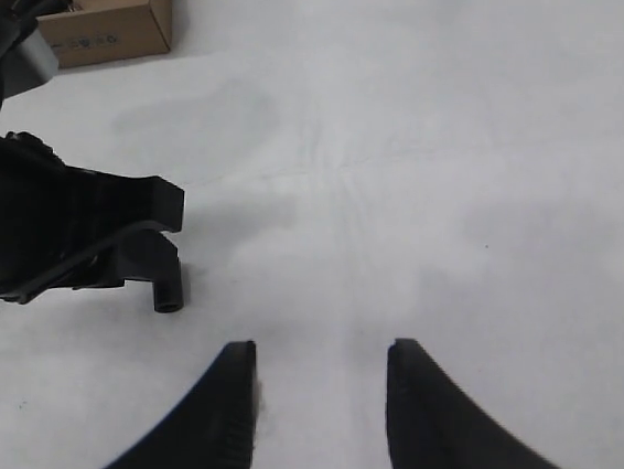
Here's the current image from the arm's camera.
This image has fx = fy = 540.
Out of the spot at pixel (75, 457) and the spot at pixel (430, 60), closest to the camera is the spot at pixel (75, 457).
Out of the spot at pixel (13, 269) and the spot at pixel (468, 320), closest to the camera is the spot at pixel (13, 269).
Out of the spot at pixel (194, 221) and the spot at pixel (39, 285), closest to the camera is the spot at pixel (39, 285).
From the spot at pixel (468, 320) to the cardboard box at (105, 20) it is 13.2 inches.
